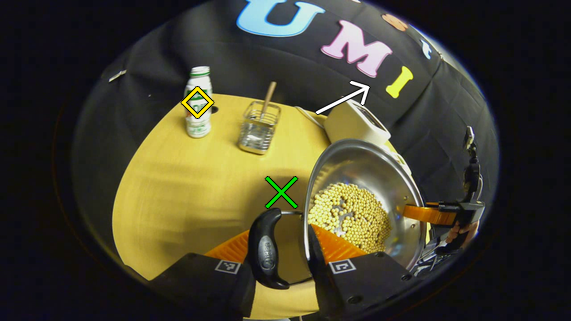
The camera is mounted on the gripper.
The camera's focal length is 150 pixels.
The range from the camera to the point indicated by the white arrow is 23.5 inches.
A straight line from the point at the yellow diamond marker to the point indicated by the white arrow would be 32.2 inches long.
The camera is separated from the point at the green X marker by 11.6 inches.
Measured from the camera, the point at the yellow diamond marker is 9.3 inches away.
